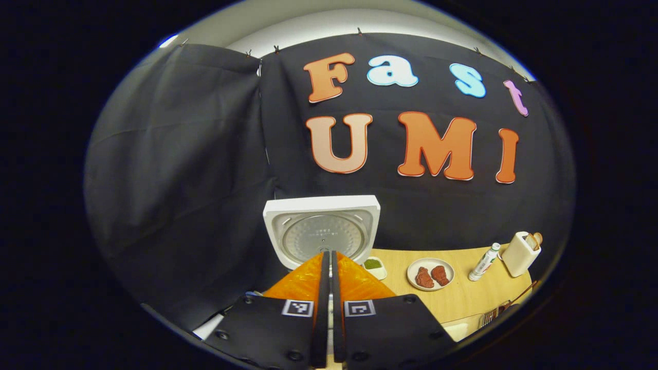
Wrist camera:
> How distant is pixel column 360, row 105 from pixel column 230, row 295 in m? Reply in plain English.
Somewhere around 1.314 metres.
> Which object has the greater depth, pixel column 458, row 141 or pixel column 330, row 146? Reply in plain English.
Pixel column 330, row 146 is deeper.
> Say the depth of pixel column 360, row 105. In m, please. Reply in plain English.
It's about 0.682 metres away.
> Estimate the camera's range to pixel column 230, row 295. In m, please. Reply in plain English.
About 0.587 metres from the camera.
